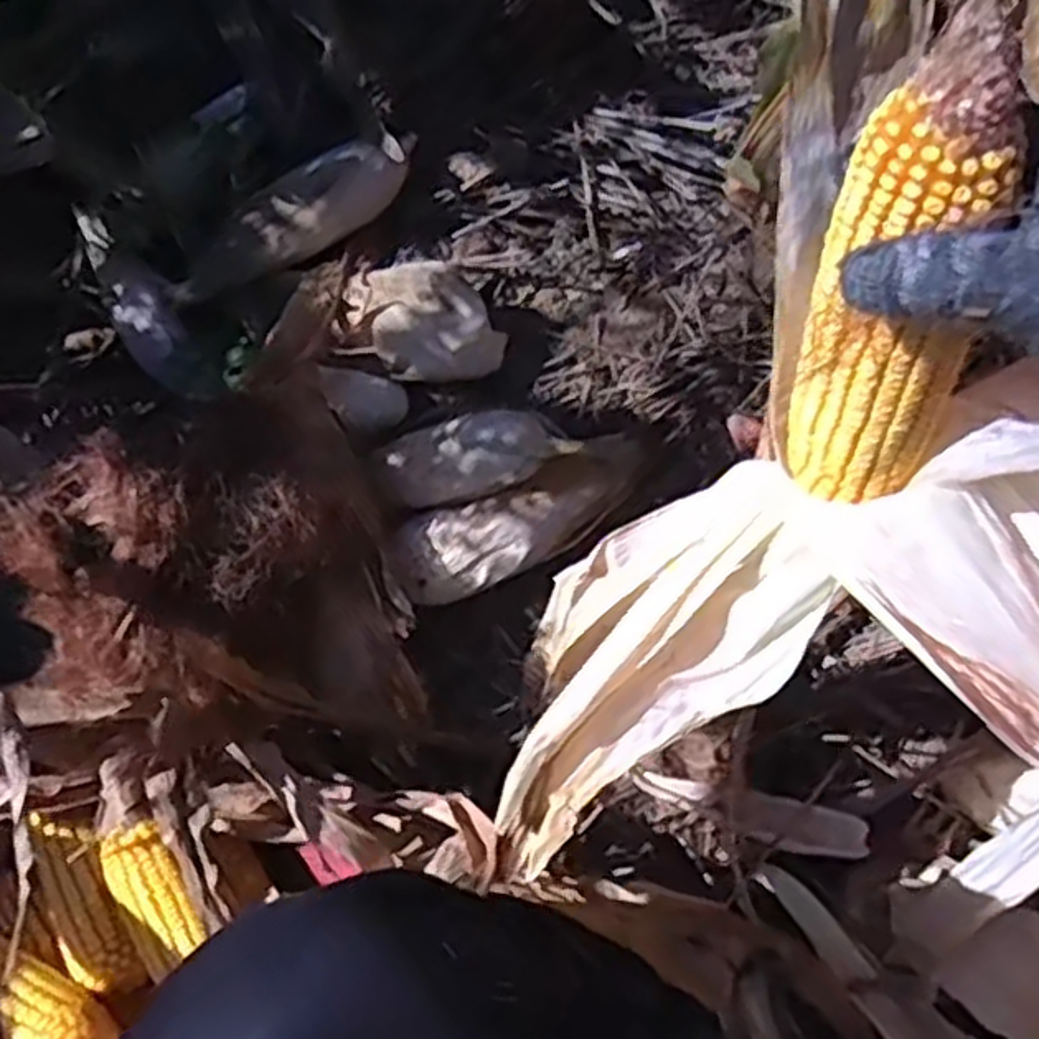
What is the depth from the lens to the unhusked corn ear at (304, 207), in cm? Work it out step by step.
Edge pixels: (172, 290), (406, 157)
Real size parallel to the image plane ≈ 20.7 cm
Size in the image = √((406 − 172)² + (290 − 157)²) = 269 px
Focal length ≈ 1010 px
Distance = focal length × real size ÷ size in the image = 1010 × 20.7 ÷ 269 = 77.7 cm
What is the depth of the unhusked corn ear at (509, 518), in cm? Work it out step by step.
Edge pixels: (392, 570), (656, 453)
Real size parallel to the image plane ≈ 20.8 cm
Size in the image = √((656 − 392)² + (570 − 453)²) = 289 px
Distance = focal length × real size ÷ size in the image = 1010 × 20.8 ÷ 289 = 72.7 cm
